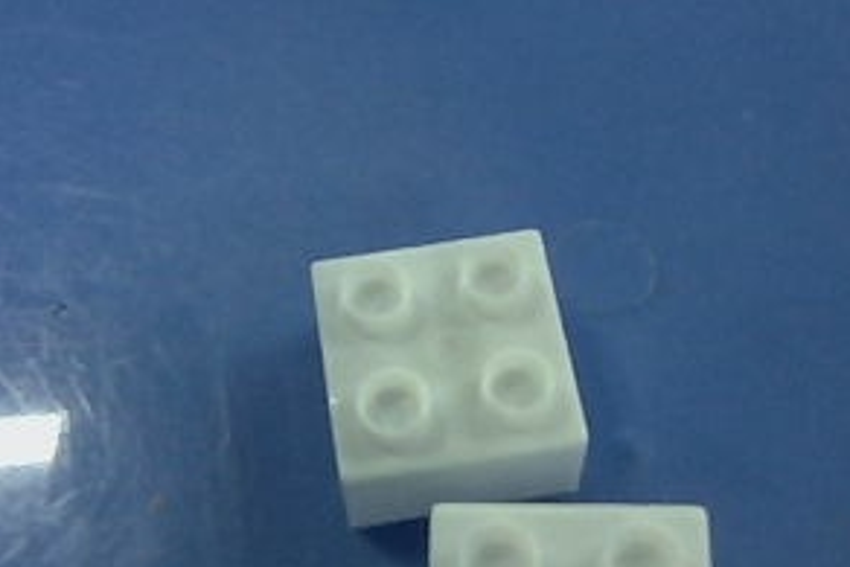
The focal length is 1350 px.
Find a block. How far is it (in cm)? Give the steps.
Location: (452, 393)
Opposite edges: (330, 395), (569, 359)
Apparent span = √((569 − 330)² + (395 − 359)²) = 242 px
Physical span ≈ 3.1 cm
Depth = focal length × physical span ÷ apparent span = 1350 × 3.1 ÷ 242 = 17.3 cm
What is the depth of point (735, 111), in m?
0.22
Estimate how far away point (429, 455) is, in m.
0.17
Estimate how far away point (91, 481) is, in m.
0.19
